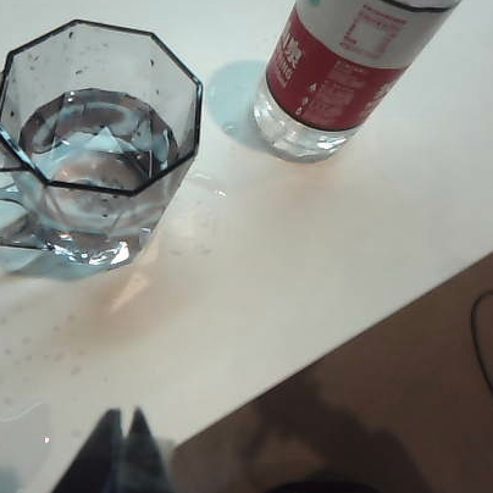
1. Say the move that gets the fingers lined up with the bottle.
8.4cm to the right, then 2.6cm up
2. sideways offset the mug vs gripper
4.2cm to the left
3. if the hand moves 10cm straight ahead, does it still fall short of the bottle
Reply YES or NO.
YES
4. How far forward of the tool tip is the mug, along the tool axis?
~21.9cm
